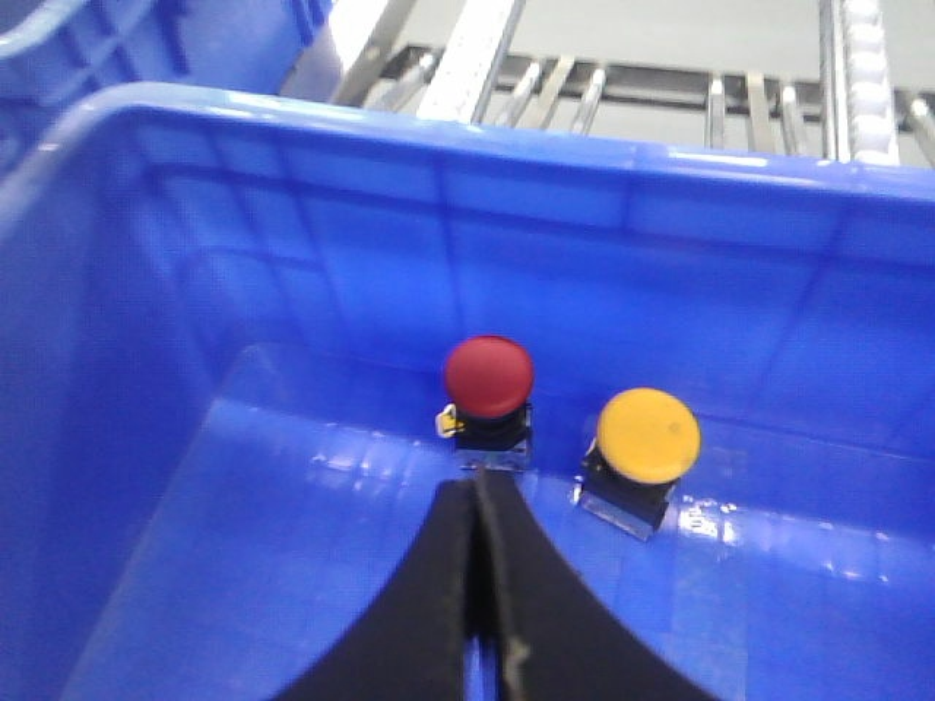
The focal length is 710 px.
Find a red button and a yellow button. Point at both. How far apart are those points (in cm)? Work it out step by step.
Red button: at (488, 371), depth: about 29.1 cm
Yellow button: at (647, 431), depth: about 26.8 cm
Difference across the image: about 6.3 cm
Depth difference = 29.1 - 26.8 = 2.3 cm
Total distance = sqrt(difference across the image^2 + depth difference^2) = sqrt(6.3^2 + 2.3^2) = 6.7 cm
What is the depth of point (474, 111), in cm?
50.4
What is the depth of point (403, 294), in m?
0.326
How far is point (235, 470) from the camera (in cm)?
35.2
